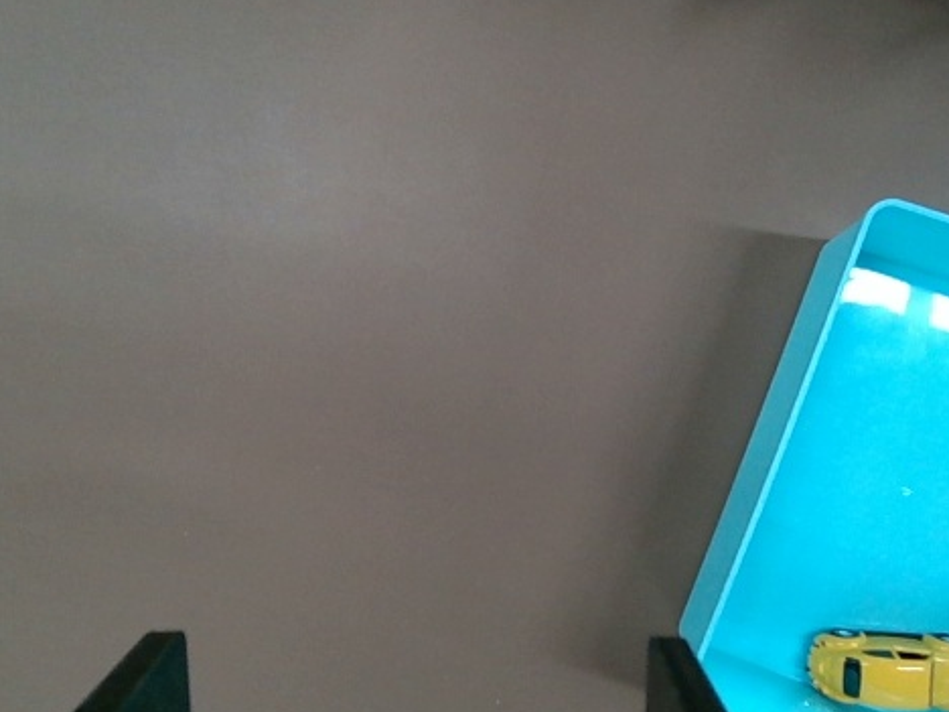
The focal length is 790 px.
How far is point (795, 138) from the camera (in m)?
0.545
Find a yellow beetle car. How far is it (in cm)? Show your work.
Position in the image: (891, 670)
Edges: (889, 709), (892, 634)
Size in pixels = √((892 - 889)² + (709 - 634)²) = 75 px
Real size ≈ 4.8 cm
Distance = focal length · real size / size in pixels = 790 · 4.8 / 75 = 50.6 cm
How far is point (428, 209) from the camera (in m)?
0.574
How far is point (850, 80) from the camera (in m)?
0.539
